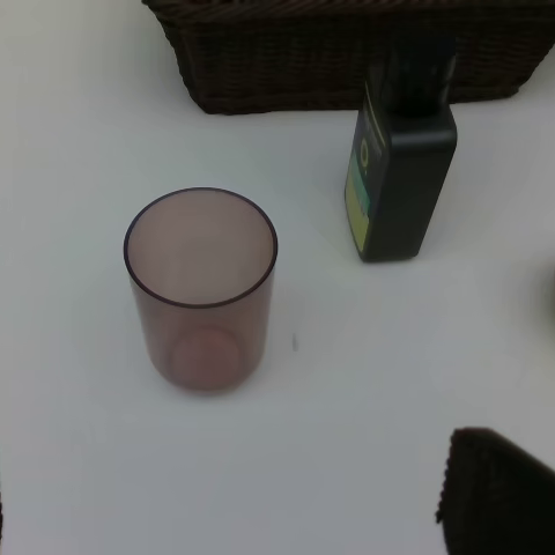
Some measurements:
Cutting the photo along a vertical line between the dark bottle at (406, 127) and the mauve cup at (200, 245), which half, left or right, would the mauve cup at (200, 245) end up in? Answer: Left
If I want to set a napkin beside the mauve cup at (200, 245) on the side away from the dark bottle at (406, 127), which side of the mauve cup at (200, 245) is that in the image, right or left? Answer: Left
Which of the dark bottle at (406, 127) or the mauve cup at (200, 245) survives longer if the picture is cropped downward from its top? Answer: The mauve cup
